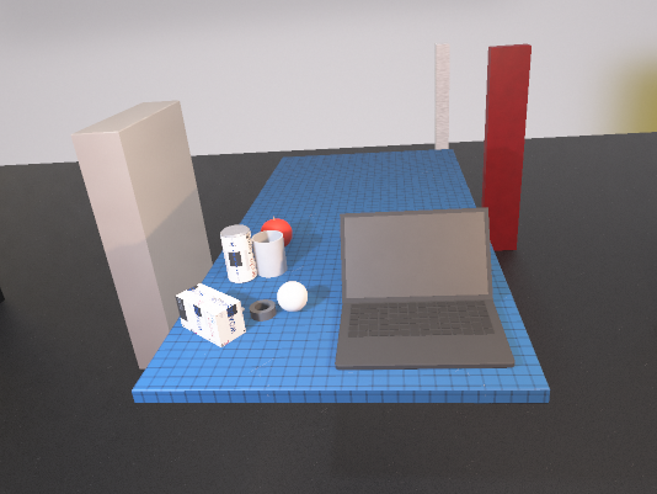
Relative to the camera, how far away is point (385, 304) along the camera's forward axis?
3.447ft

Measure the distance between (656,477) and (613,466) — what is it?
124 mm

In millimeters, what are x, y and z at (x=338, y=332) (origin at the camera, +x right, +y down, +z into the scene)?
(19, 159, 985)

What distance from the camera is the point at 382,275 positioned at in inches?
42.00

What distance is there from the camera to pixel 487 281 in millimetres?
1041

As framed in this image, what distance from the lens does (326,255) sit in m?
1.303

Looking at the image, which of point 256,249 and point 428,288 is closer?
point 428,288

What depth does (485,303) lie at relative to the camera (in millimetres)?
1025

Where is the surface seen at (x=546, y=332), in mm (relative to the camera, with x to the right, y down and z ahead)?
(1008, 393, 2407)

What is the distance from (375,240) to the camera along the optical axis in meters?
1.074

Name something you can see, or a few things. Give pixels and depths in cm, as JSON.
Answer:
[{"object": "laptop", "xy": [418, 292], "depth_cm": 105.5}, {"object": "mug", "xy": [270, 253], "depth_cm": 119.9}, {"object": "can", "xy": [239, 254], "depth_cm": 117.5}, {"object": "ball", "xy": [292, 296], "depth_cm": 104.6}]

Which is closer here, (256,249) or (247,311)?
(247,311)

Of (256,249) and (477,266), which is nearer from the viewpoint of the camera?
(477,266)

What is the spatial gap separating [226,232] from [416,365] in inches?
20.87

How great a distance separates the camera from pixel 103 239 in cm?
214.2

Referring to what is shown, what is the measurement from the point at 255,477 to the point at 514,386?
4.157 feet

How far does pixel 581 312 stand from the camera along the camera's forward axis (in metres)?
2.524

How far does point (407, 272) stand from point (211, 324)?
0.398 metres
